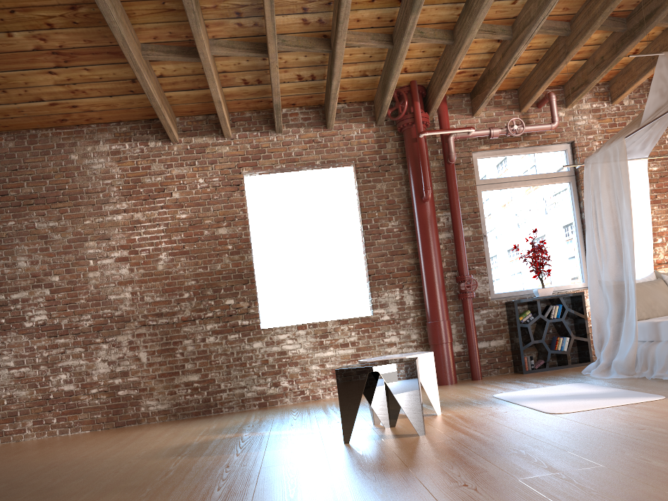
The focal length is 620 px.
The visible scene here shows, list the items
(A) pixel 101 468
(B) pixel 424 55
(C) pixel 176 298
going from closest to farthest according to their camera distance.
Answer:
1. (A) pixel 101 468
2. (B) pixel 424 55
3. (C) pixel 176 298

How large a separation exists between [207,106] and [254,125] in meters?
0.56

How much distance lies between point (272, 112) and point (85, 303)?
9.80ft

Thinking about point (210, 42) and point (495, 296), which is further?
point (495, 296)

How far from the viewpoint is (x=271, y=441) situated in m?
4.45

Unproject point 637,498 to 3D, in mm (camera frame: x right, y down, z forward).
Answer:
(1077, 874, 2080)

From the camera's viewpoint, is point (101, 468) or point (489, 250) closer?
point (101, 468)

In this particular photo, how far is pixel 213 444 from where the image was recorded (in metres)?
4.68

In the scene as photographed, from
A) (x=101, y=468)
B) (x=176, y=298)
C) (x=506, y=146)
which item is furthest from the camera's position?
(x=506, y=146)

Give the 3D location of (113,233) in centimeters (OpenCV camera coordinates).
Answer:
(-244, -18, 708)

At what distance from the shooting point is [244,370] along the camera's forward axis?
695 centimetres

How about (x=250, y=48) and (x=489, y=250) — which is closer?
(x=250, y=48)

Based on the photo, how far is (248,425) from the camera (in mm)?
5549

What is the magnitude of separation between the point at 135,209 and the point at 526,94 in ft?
15.3

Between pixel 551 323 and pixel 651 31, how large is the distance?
3.29 m

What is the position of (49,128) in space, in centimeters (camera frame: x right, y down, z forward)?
(-314, -133, 720)

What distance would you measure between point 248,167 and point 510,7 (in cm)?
322

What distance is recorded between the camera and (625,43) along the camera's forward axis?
6270 millimetres

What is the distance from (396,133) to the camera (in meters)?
7.45

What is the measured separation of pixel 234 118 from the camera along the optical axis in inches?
290

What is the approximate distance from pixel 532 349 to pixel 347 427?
13.0ft

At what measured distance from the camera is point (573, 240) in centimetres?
751

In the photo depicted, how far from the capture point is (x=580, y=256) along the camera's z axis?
748 cm
